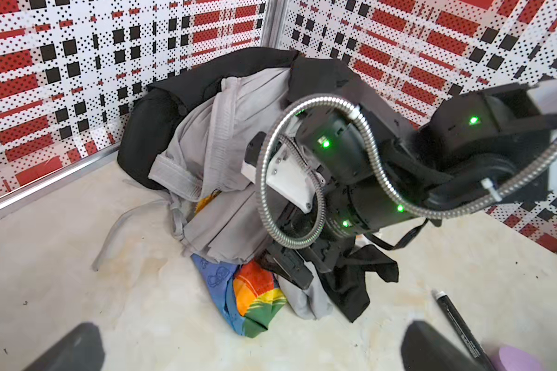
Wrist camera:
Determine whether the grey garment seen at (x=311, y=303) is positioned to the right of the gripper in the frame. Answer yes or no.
yes
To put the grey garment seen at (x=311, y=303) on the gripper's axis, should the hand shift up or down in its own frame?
down
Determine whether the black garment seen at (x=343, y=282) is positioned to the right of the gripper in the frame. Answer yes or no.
yes
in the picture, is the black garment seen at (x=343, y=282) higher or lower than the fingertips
higher
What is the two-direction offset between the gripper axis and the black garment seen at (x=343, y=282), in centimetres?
12 centimetres right, 22 centimetres down
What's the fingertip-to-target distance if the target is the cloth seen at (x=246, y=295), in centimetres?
approx. 28 centimetres
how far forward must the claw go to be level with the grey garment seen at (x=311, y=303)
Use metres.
approx. 0.22 metres
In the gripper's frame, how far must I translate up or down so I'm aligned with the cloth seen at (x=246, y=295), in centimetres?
20 centimetres down
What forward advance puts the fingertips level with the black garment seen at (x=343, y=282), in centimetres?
approx. 23 centimetres
